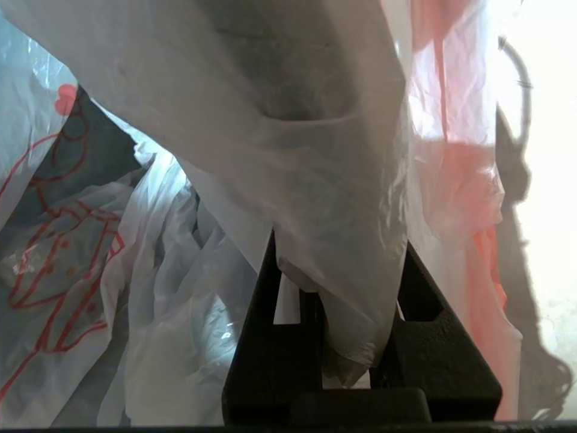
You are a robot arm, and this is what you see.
distance from camera to the spot at (x=565, y=332)? Measure in inches. Round it.
=> 19
Find how much deeper the spot at (x=523, y=323) is than the spot at (x=565, y=171) in this image. Measure in inches. Round it.
=> 4
What's the camera's distance to the spot at (x=576, y=400)? Measure in inches. Round it.
=> 20
Give an estimate of the distance between the spot at (x=565, y=332) and the spot at (x=576, y=400). Measure in inches. Round it.
=> 4
the depth at the spot at (x=525, y=233)? Measure in inches. Round it.
=> 17
Checking: how far is the spot at (x=541, y=110) from my camera right now? Measure in inches. Round it.
=> 14
Estimate the camera's range to the spot at (x=567, y=216). Measure in inches. Round it.
=> 16
